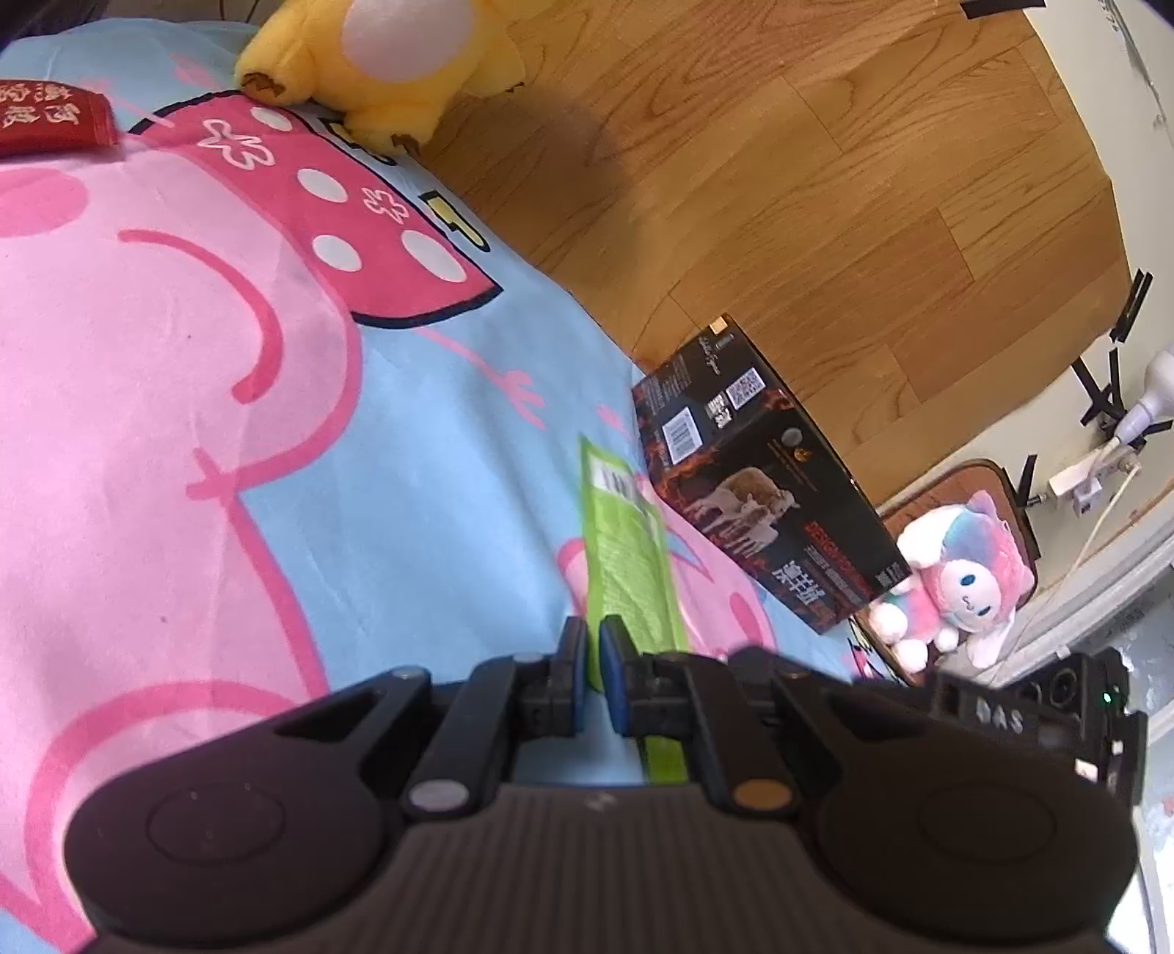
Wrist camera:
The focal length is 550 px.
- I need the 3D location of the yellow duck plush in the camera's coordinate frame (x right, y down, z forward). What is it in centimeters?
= (-11.4, -23.8, 20.7)
